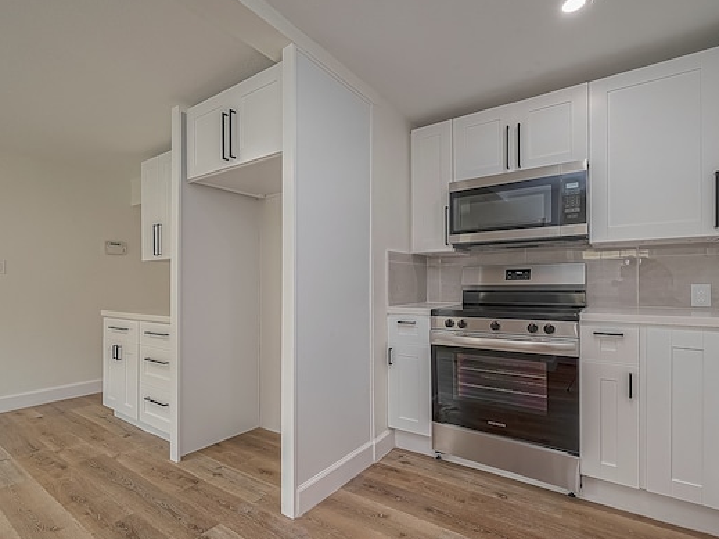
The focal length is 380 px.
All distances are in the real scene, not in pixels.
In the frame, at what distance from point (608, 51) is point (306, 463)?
264 centimetres

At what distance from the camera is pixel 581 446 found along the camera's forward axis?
6.32 ft

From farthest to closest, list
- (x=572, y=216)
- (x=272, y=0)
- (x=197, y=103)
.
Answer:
(x=197, y=103) > (x=572, y=216) > (x=272, y=0)

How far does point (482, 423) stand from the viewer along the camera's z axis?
7.17ft

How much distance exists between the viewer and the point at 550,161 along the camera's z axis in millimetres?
2278

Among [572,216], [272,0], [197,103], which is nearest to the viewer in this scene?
[272,0]

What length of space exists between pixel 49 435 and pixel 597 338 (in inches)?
148

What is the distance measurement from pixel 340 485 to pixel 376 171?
74.3 inches

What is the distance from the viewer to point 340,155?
2.15 metres

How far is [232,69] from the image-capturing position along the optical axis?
89.0 inches

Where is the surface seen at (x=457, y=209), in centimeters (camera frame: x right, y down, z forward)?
(64, -39, 251)

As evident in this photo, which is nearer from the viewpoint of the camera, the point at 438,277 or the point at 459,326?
the point at 459,326

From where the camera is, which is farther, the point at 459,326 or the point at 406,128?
the point at 406,128

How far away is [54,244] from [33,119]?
1.42 m

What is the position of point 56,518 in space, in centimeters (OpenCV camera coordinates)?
(-146, 120, 177)

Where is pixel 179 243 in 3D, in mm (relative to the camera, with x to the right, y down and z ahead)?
(-1192, -172, 2489)

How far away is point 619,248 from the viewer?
2375mm

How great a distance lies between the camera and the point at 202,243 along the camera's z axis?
2649mm

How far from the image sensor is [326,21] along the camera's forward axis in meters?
1.79

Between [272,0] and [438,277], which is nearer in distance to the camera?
[272,0]

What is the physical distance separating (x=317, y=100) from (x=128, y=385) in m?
2.69

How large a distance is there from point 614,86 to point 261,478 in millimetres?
2949

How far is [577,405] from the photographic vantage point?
75.5 inches
